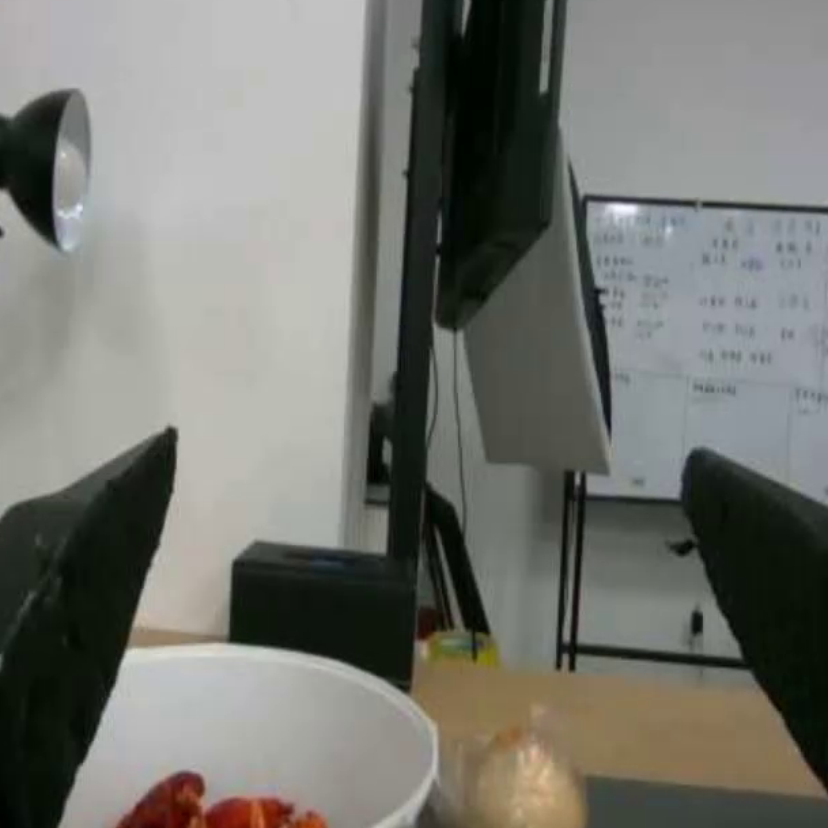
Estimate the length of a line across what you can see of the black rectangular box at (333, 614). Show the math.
Physical span ≈ 20.0 cm
Endpoints: (231, 601), (415, 625)
Apparent span = sqrt((415 - 231)^2 + (625 - 601)^2) = 186 px
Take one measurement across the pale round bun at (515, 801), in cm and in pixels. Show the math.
Physical span ≈ 7.8 cm
Endpoints: (471, 790), (586, 819)
Apparent span = sqrt((586 - 471)^2 + (819 - 790)^2) = 119 px
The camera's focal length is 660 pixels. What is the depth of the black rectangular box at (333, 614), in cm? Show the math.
Distance from the camera = focal length * physical span / apparent span = 660 * 20.0 / 186 = 71.0 cm
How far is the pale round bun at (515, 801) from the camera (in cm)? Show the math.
Distance from the camera = focal length * physical span / apparent span = 660 * 7.8 / 119 = 43.3 cm
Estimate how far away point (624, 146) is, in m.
2.795
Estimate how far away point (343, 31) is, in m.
0.818
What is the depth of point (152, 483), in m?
0.118
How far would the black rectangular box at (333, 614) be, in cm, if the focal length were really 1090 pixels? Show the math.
Distance from the camera = focal length * physical span / apparent span = 1090 * 20.0 / 186 = 117.2 cm
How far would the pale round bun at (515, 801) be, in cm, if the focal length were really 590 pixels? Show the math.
Distance from the camera = focal length * physical span / apparent span = 590 * 7.8 / 119 = 38.7 cm
